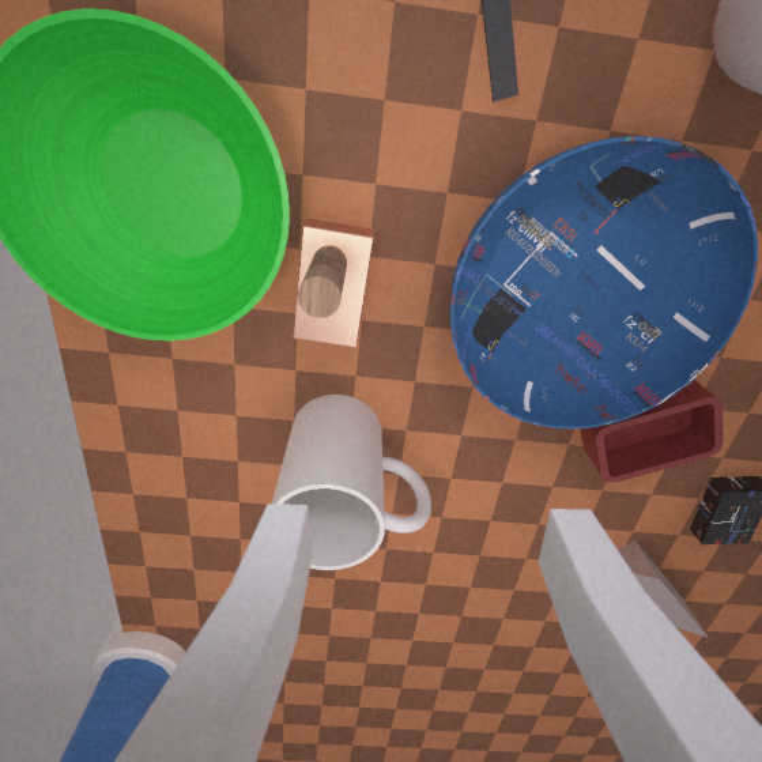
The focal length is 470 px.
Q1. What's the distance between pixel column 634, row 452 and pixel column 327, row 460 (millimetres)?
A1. About 242 mm.

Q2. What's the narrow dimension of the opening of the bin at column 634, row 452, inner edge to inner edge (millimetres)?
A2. About 43 mm.

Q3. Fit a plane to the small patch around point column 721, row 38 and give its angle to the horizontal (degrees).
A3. About 74°.

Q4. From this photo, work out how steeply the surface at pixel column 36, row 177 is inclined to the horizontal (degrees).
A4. About 55°.

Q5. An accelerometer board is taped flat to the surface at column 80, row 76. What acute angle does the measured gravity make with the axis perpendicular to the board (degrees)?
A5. About 55°.

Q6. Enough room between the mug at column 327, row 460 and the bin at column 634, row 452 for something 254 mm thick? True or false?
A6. False.

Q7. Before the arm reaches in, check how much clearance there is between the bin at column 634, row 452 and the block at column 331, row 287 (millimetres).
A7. About 180 mm.

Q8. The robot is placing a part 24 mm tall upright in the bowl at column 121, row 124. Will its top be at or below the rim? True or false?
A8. True.

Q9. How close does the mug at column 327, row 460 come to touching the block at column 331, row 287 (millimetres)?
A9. About 51 mm.

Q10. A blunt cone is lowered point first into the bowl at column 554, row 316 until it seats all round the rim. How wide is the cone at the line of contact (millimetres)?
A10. About 164 mm.

